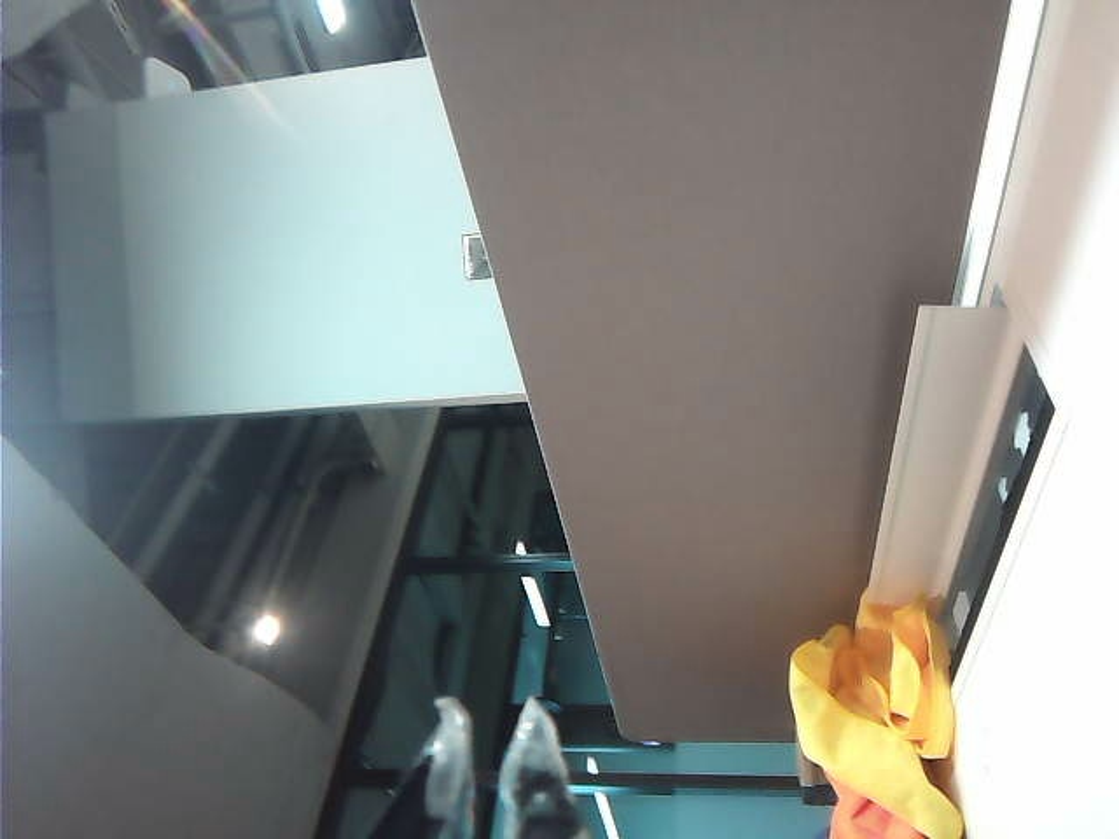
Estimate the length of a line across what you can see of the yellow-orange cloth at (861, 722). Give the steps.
True span ~ 13.6 cm
Edges: (798, 727), (953, 715)
Span in the image = sqrt((953 - 798)**2 + (727 - 715)**2) = 155 px
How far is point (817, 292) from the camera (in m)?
0.561
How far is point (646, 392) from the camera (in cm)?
63.8
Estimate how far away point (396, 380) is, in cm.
235.9
